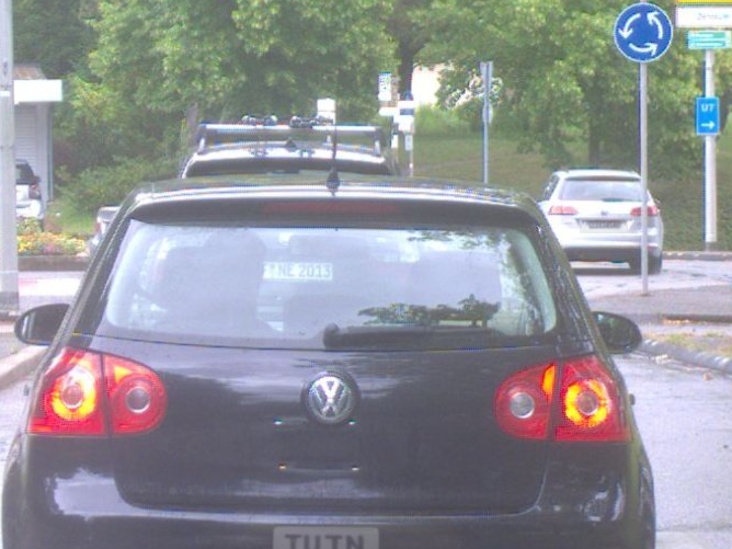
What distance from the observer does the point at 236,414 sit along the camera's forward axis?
30.3 feet

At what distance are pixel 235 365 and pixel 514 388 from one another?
0.69 metres

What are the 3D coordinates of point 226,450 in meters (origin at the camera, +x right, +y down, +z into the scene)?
(-0.34, 0.43, 9.23)

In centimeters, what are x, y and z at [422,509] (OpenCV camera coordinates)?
(14, 57, 922)

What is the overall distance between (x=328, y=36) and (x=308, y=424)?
63472 millimetres

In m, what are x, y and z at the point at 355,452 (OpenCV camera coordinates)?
(-0.02, 0.43, 9.18)

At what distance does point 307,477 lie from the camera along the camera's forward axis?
30.2 ft

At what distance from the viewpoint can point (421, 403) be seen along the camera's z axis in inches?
363

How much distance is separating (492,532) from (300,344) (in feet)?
6.06

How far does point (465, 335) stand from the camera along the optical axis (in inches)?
371

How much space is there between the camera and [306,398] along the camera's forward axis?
9235mm

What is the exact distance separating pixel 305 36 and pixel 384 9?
63.2 inches

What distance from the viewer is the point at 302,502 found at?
30.1 ft

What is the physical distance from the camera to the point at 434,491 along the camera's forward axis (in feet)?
30.3

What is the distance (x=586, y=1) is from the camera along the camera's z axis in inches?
2960

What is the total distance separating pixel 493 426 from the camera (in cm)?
926
